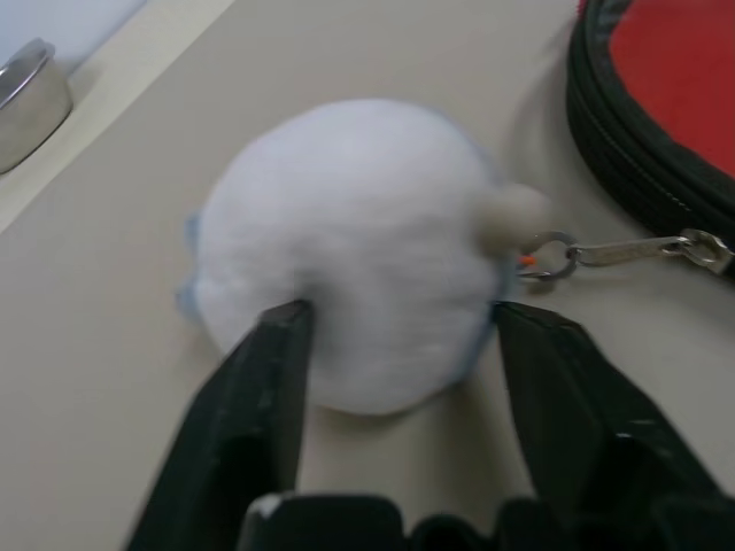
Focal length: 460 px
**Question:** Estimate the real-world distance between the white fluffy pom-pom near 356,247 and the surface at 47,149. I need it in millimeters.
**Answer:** 430

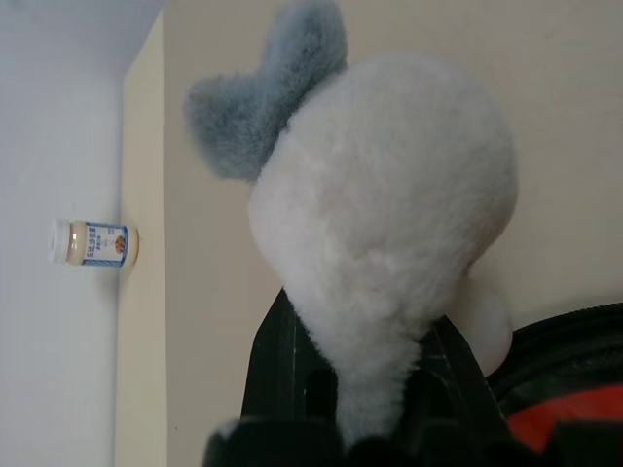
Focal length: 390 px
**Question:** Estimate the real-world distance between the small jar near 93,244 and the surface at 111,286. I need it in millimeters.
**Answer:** 115

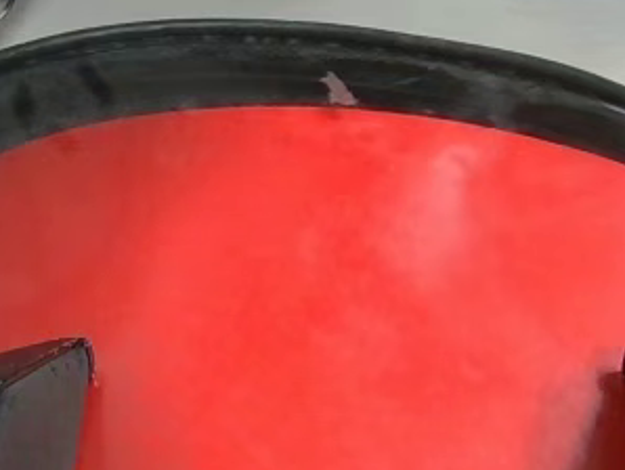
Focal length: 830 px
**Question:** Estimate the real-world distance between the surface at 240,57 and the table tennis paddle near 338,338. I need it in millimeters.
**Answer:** 55

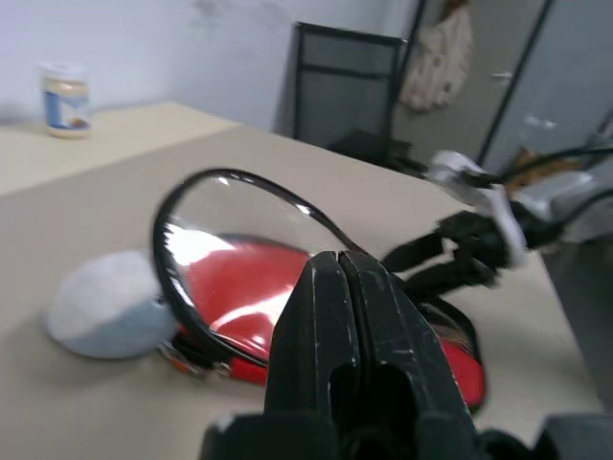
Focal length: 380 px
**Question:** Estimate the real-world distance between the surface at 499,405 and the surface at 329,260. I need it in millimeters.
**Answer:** 264

